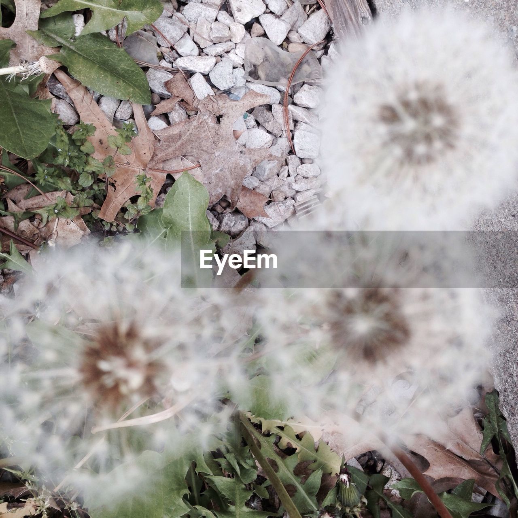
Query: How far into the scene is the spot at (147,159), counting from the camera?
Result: About 426 millimeters
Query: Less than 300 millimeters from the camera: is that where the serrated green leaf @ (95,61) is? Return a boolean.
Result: False
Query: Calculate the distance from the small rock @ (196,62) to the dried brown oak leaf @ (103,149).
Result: About 74 millimeters
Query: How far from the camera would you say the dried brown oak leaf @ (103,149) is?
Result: About 420 millimeters
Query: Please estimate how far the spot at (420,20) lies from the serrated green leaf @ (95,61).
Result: About 182 millimeters
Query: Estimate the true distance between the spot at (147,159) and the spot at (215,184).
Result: About 42 millimeters
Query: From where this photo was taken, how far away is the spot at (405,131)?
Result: About 409 millimeters
